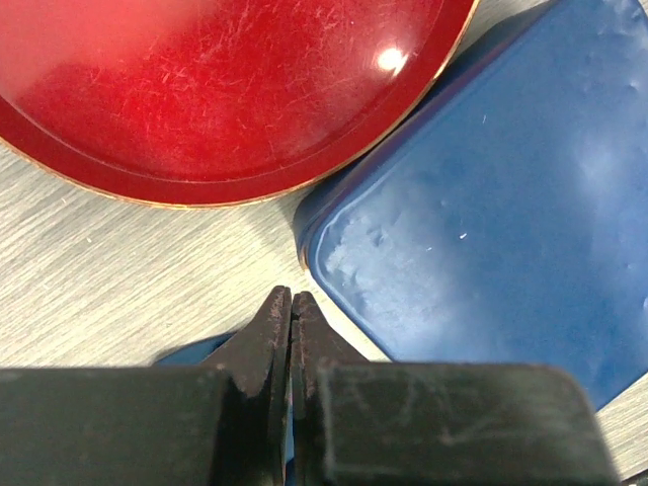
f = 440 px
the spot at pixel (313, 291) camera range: 0.282 metres.
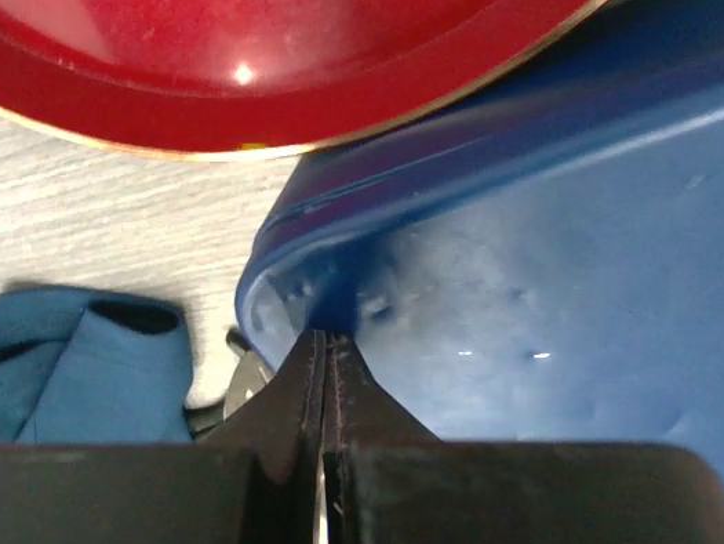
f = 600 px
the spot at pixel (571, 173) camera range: 0.112 metres.
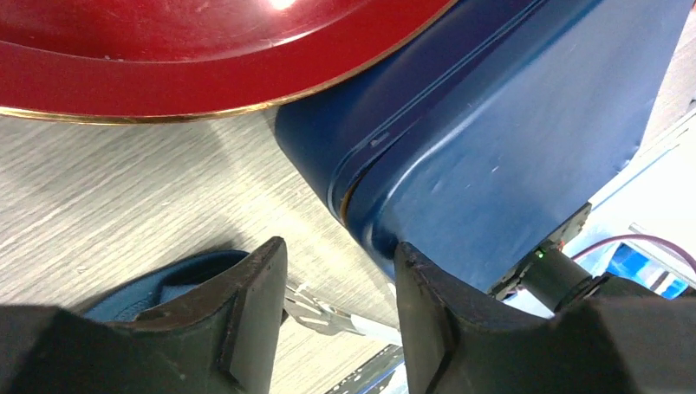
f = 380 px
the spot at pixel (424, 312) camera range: 0.092 metres.
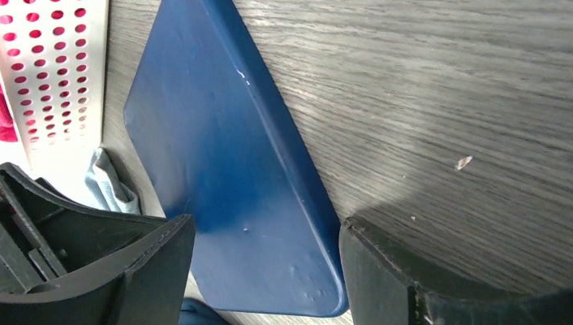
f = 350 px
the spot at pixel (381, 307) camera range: 0.094 metres.
